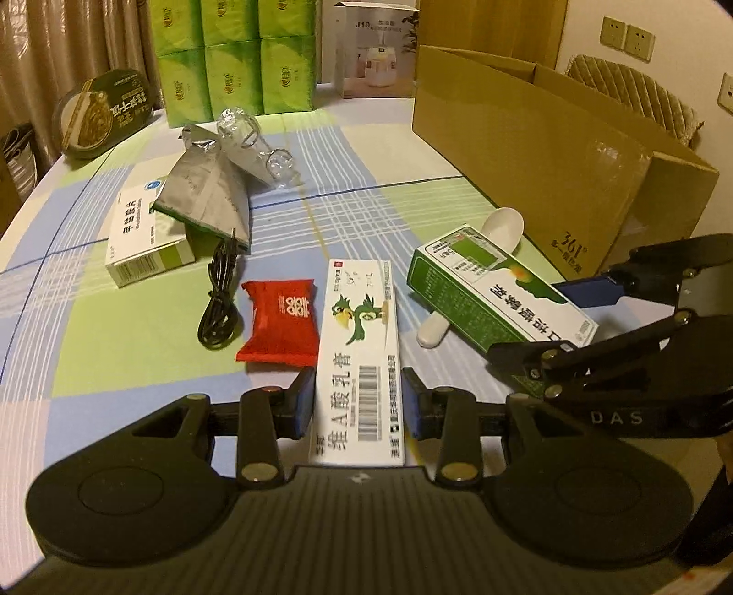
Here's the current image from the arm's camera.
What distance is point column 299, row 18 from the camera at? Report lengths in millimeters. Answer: approx. 367 millimeters
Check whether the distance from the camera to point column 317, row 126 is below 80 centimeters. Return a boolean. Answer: true
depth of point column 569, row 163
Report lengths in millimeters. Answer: approx. 208 millimeters
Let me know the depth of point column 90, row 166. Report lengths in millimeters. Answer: approx. 370 millimeters
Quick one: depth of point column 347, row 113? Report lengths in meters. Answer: approx. 0.482 meters
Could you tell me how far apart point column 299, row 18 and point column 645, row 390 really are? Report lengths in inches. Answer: approx. 21.4 inches
